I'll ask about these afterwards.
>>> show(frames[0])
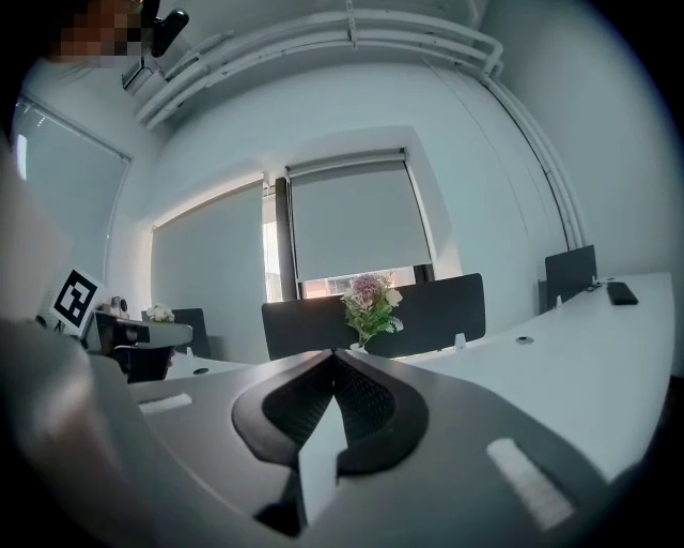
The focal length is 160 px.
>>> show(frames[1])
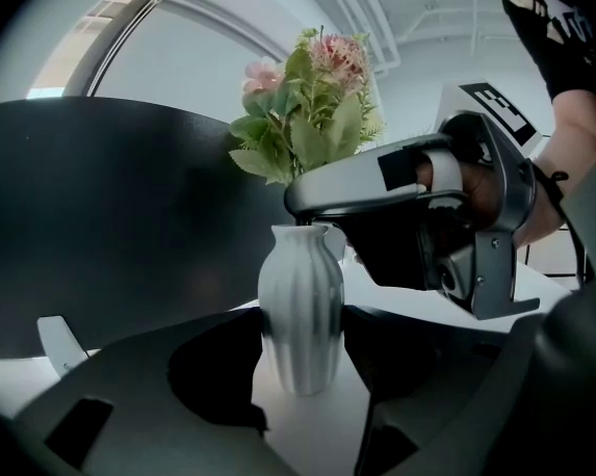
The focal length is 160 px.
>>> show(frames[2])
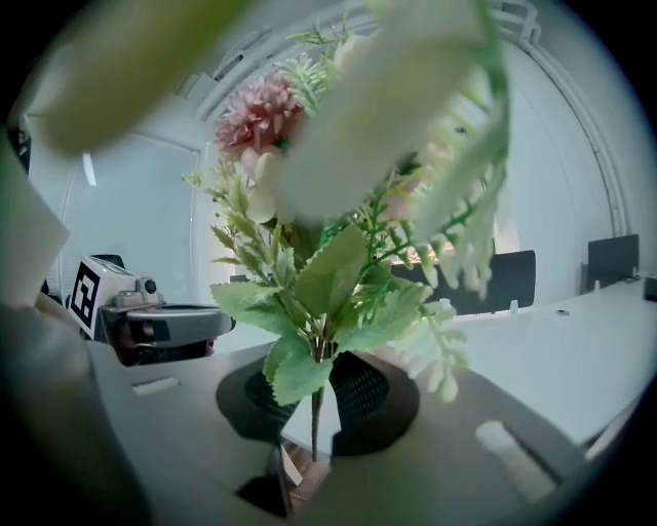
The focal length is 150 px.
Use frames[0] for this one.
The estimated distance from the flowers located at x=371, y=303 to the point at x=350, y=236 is 20 inches.
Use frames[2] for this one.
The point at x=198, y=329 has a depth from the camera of 4 inches.
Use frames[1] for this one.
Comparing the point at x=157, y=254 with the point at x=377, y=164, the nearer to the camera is the point at x=377, y=164.
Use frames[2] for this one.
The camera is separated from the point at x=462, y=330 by 16 inches.
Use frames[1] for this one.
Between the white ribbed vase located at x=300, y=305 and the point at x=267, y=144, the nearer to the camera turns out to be the white ribbed vase located at x=300, y=305.
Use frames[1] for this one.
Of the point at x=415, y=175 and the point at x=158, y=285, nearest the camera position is the point at x=415, y=175.
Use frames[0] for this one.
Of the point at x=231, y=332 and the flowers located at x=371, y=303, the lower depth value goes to the flowers located at x=371, y=303.
